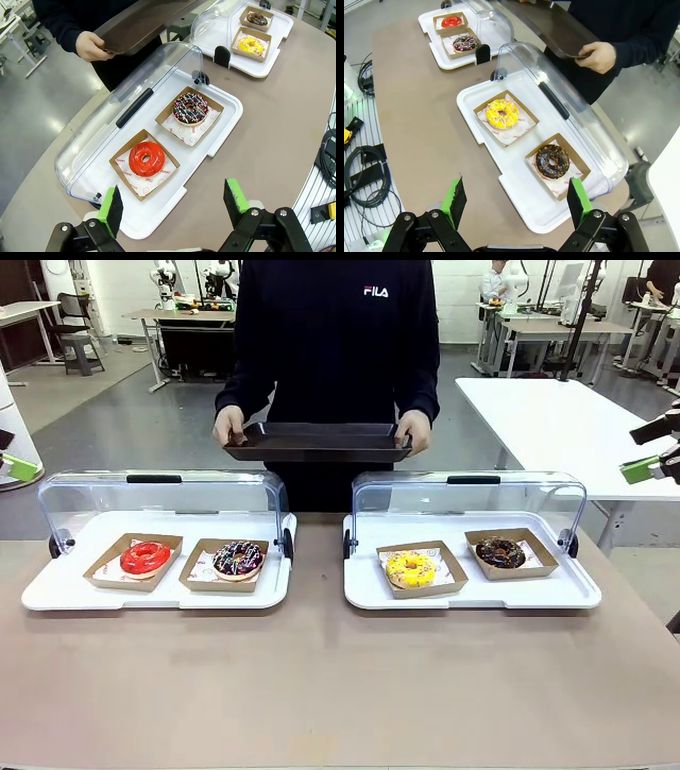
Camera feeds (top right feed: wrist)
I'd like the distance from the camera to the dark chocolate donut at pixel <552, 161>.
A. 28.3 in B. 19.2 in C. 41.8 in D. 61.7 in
B. 19.2 in
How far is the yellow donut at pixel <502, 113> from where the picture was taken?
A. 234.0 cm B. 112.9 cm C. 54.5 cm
C. 54.5 cm
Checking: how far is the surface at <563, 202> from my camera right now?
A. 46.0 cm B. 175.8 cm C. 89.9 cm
A. 46.0 cm
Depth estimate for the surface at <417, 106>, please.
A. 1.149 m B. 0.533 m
B. 0.533 m
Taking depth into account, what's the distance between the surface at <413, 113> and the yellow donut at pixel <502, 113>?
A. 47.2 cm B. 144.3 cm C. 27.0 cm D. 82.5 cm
C. 27.0 cm
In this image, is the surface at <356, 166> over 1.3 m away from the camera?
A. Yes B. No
B. No
